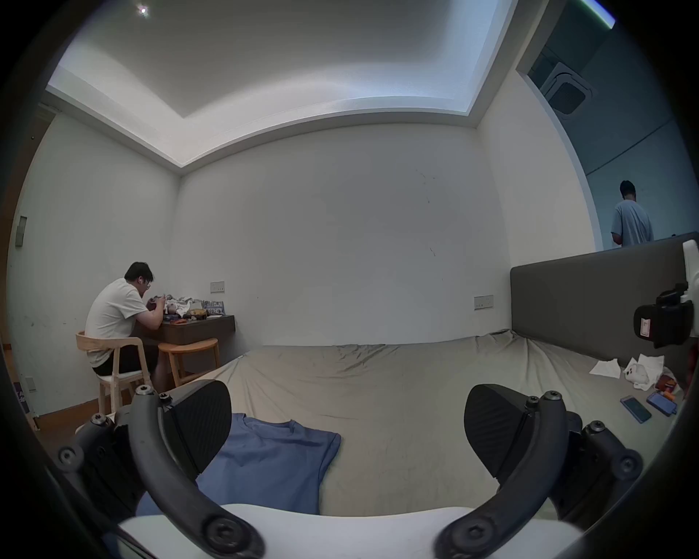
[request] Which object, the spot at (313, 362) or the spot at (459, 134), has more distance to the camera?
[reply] spot at (459, 134)
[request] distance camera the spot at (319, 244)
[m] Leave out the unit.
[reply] 1.5
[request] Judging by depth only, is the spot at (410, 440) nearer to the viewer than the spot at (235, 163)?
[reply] Yes.
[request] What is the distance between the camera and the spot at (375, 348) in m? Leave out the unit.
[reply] 1.3
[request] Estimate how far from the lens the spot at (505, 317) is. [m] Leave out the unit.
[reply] 1.3
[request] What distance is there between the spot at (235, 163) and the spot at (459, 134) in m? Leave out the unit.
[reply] 2.2
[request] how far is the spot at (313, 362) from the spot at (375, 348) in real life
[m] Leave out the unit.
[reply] 0.4
